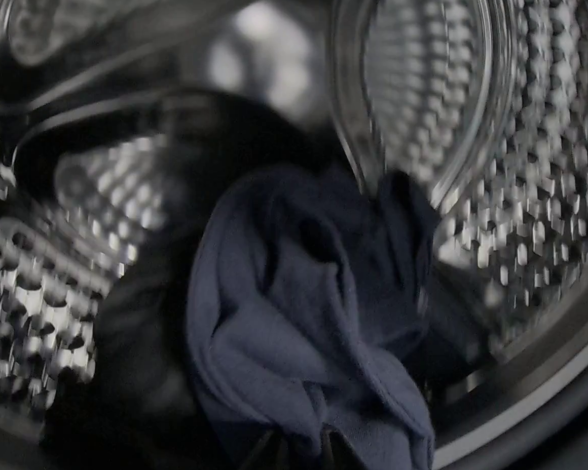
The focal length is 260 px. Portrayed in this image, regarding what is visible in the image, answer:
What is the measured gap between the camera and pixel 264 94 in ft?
0.615

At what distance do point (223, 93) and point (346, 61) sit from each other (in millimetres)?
93

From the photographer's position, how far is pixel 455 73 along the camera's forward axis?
0.214 metres

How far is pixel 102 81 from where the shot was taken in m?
0.153

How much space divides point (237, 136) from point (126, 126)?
8.7 cm

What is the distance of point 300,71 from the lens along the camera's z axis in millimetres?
181

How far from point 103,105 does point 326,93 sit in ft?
0.541

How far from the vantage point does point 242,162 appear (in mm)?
211

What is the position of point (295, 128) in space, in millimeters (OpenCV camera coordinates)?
(1, -85, 206)

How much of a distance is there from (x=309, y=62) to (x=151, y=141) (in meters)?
0.132

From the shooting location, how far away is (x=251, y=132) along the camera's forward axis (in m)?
0.202

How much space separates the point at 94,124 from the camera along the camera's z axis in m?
0.169

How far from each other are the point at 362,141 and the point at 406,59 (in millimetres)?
86

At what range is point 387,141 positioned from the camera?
24.3 cm

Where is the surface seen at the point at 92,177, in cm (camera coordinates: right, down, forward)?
(-17.3, -5.7, 19.6)

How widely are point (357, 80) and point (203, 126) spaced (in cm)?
12.3

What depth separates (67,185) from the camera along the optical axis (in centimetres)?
19.0

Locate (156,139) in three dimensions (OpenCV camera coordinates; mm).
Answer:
(-107, -79, 193)
